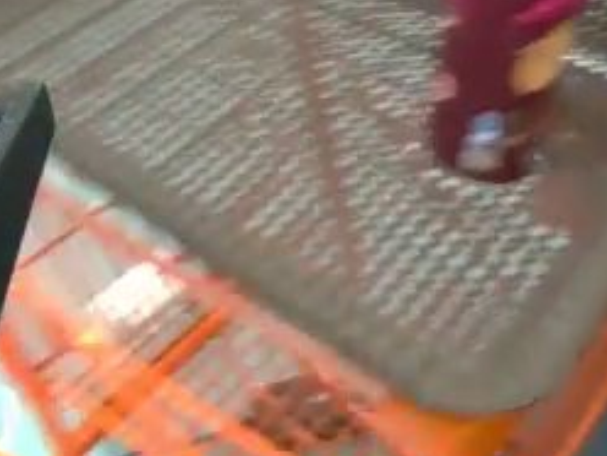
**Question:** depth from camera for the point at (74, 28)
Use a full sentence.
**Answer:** The z-distance from the camera to the point at (74, 28) is 22.0 inches.

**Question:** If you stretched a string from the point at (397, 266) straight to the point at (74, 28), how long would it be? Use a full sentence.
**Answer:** The actual distance between the point at (397, 266) and the point at (74, 28) is close to 11.7 inches.

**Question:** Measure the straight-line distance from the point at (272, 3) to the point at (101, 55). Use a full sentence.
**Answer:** The point at (101, 55) lies at a distance from the point at (272, 3) of about 5.0 inches.

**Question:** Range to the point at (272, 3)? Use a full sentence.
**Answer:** The camera is separated from the point at (272, 3) by 22.6 inches.

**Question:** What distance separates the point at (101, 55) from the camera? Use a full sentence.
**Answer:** Seen from the camera, the point at (101, 55) lies at a depth of 21.4 inches.

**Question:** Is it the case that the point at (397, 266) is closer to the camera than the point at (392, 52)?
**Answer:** yes

